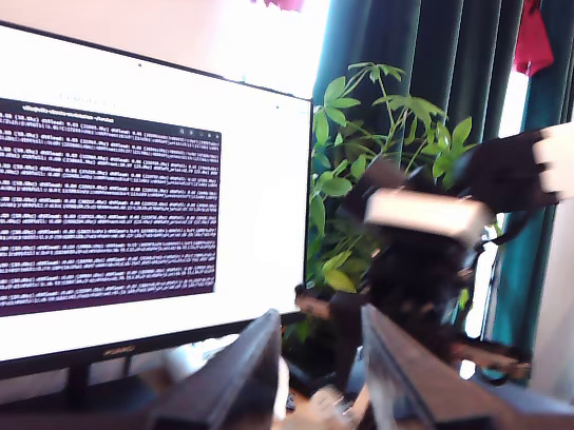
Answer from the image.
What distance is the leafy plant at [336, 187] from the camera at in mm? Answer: 707 mm
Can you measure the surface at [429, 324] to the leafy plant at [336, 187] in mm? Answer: 413 mm
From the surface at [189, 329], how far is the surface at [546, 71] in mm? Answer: 1748 mm
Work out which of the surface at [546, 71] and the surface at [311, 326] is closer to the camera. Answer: the surface at [311, 326]
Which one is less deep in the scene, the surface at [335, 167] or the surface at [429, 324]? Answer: the surface at [429, 324]
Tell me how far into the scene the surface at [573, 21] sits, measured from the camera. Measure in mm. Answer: 1686 mm
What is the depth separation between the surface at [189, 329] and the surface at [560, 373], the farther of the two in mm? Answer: 1655 mm
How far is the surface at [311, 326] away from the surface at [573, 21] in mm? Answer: 1589 mm
